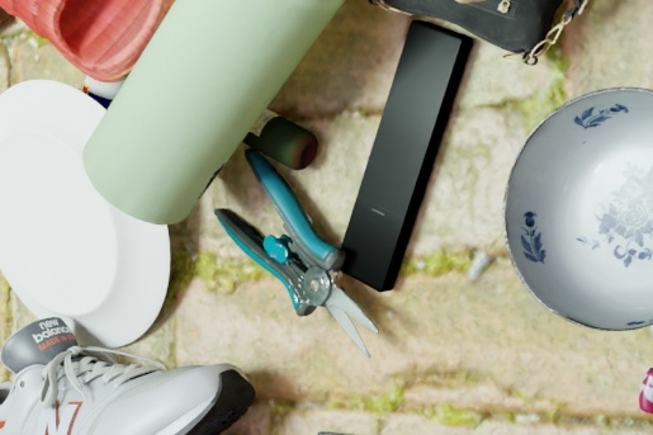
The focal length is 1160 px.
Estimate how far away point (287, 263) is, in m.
0.672
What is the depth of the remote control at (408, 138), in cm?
64.6
